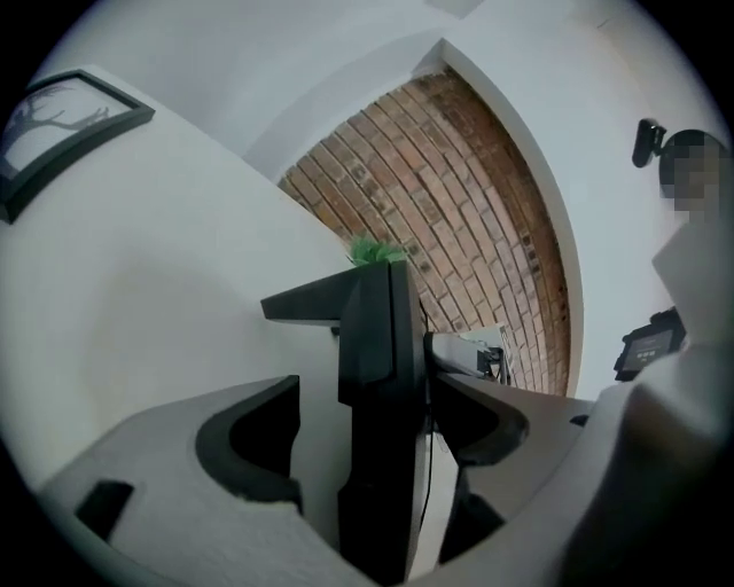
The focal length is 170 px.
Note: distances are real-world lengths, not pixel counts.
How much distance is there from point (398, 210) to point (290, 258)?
0.46 metres

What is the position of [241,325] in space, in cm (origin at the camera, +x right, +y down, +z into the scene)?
(-9.6, 2.6, 11.3)

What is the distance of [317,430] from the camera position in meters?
0.12

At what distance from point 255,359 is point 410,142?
69.4 centimetres

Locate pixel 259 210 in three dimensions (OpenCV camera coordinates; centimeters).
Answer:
(-14.4, -10.8, 19.8)

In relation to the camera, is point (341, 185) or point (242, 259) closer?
point (242, 259)

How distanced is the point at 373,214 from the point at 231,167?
45.2 centimetres

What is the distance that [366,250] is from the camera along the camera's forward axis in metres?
0.41

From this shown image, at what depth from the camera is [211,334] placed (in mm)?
90

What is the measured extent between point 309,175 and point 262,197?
42.9cm

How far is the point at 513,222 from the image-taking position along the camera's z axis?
50.8 centimetres

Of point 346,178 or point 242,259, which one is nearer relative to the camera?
point 242,259

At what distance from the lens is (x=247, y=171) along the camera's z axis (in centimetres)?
20.9

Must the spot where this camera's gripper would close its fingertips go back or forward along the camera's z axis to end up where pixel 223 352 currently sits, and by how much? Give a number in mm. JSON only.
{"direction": "back", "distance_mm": 19}

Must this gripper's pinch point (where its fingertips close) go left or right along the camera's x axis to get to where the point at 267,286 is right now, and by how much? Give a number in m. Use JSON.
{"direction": "left", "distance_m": 0.105}

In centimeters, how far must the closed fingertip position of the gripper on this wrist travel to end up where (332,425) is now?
8.1

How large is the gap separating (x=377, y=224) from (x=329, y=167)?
10.49 inches

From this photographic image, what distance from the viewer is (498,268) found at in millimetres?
570

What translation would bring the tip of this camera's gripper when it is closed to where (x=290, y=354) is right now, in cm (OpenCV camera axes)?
(-7.5, 0.3, 2.9)

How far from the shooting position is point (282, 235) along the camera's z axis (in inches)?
8.60

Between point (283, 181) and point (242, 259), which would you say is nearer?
point (242, 259)

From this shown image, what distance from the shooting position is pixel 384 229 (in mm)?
578

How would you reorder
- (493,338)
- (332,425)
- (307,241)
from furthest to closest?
(307,241) > (493,338) > (332,425)

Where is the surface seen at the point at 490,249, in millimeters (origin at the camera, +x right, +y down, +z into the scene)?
(454, -152, 552)

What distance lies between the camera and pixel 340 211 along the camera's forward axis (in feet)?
1.88

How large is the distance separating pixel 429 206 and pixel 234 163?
547mm

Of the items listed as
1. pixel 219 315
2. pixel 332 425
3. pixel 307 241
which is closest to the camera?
pixel 219 315
